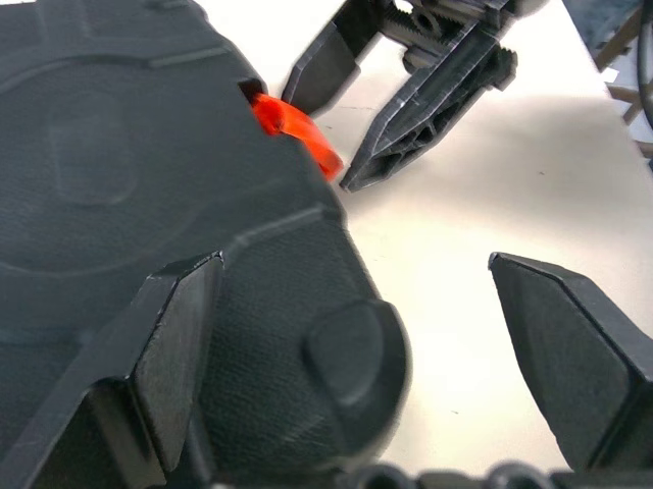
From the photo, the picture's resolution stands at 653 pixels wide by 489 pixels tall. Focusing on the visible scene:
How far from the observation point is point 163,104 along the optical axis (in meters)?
0.148

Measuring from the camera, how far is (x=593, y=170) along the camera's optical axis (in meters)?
0.207

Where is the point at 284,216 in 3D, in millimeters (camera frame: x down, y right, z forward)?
(-9, -13, 125)

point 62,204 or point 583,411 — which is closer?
point 583,411

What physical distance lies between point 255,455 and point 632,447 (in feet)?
0.233

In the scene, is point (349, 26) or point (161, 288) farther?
point (349, 26)

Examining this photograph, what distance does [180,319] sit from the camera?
2.96 inches

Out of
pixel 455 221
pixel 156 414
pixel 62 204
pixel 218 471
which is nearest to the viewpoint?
pixel 156 414

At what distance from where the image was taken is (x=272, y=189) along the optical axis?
130 millimetres

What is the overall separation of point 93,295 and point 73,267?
0.012 meters

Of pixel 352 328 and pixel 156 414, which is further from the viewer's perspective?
pixel 352 328

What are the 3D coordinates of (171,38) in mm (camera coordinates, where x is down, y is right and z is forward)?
(-88, -65, 168)

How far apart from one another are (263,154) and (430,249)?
0.256 ft

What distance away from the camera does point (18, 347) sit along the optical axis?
0.096m

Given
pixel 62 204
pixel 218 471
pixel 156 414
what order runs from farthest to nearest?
1. pixel 62 204
2. pixel 218 471
3. pixel 156 414

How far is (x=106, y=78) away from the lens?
0.152 meters

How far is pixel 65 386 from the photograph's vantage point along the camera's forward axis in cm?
5.7

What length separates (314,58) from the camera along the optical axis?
17.8 centimetres

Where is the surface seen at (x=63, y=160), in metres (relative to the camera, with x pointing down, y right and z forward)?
(-0.028, -0.085, 0.129)

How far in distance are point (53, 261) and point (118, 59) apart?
0.304 feet

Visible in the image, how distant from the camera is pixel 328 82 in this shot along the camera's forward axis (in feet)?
0.616

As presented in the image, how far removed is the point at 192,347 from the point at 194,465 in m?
0.028

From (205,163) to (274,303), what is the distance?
56mm
